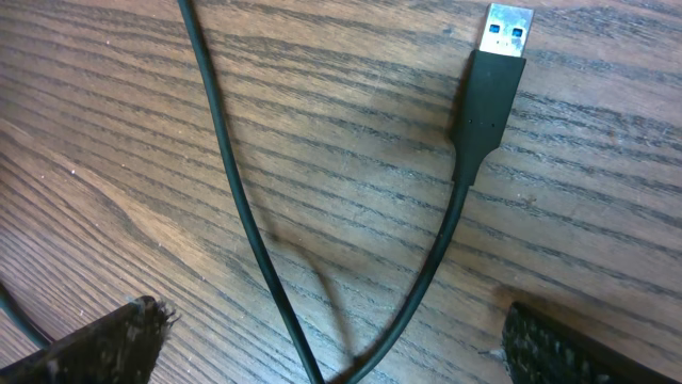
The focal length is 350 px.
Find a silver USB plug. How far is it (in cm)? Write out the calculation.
Location: (509, 19)
Opposite edges: (485, 25), (526, 35)
Apparent span = sqrt((526 - 485)**2 + (35 - 25)**2) = 42 px
Actual span ~ 1.2 cm
Depth = focal length * actual span / apparent span = 350 * 1.2 / 42 = 10.0 cm
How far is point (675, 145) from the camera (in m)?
0.09
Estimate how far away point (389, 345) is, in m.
0.12
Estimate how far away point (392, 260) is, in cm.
11.4
